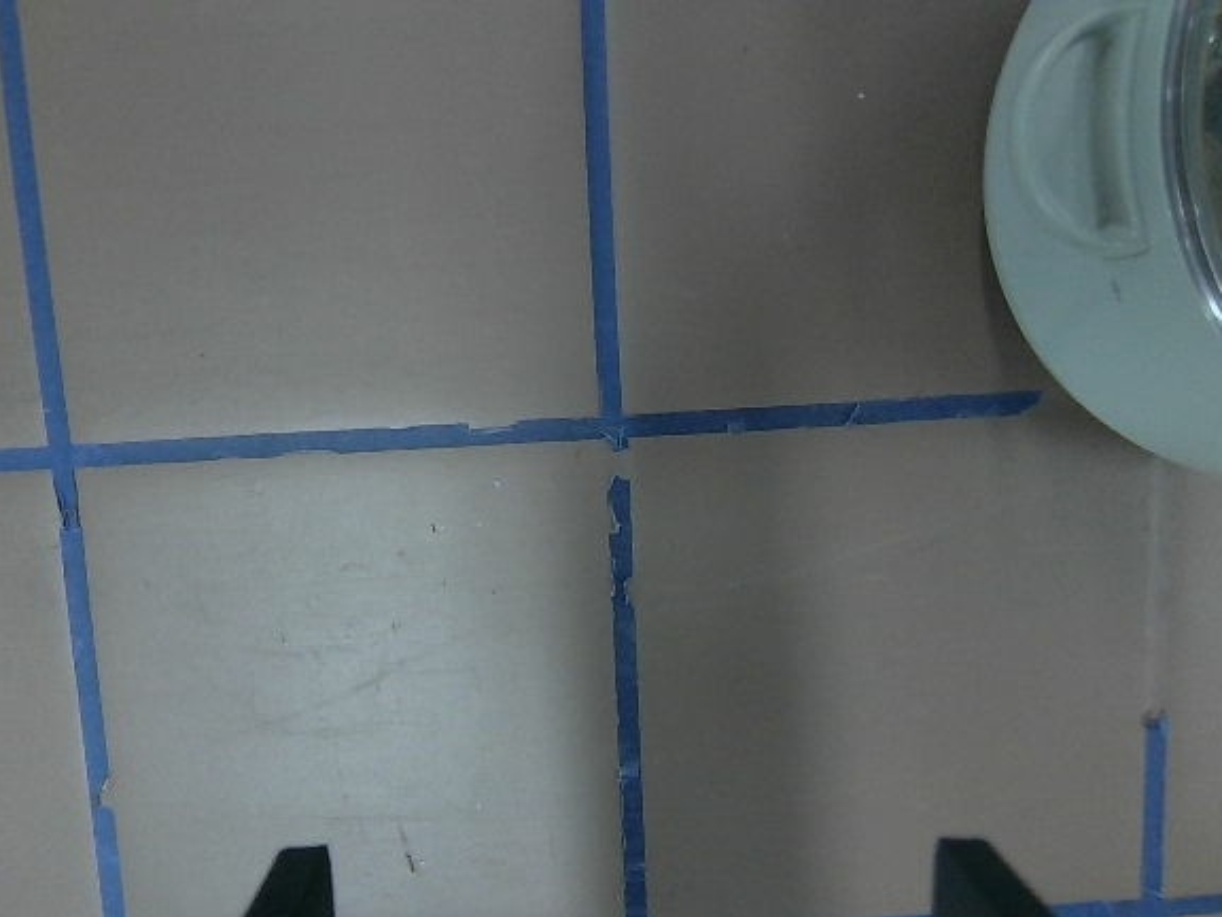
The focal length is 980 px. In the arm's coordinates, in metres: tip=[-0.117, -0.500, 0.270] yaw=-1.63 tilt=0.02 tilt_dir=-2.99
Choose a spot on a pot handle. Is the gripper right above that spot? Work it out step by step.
Pot handle: at (1095, 126)
Where the gripper would land: (574, 562)
Offset right in the image ≈ 0.173 m
Offset up in the image ≈ 0.164 m
Image right, in the arm's axes = (cos(yaw), sin(yaw)) = (cos(-1.63), sin(-1.63)) = (-0.059, -0.998)
Image up, in the arm's axes = (-sin(yaw), cos(yaw)) = (0.998, -0.059)
Move = offset right × image right + offset up × image up = 0.173 × (-0.059, -0.998) + 0.164 × (0.998, -0.059) = (0.153, -0.182) m
Target = tip + move = (-0.117, -0.500) + (0.153, -0.182) = (0.036, -0.682) m
Distance to move = √(0.153² + (-0.182)²) = 0.238 m
Lined up (within 0.02 m)? 0.238 ≥ 0.02, so no
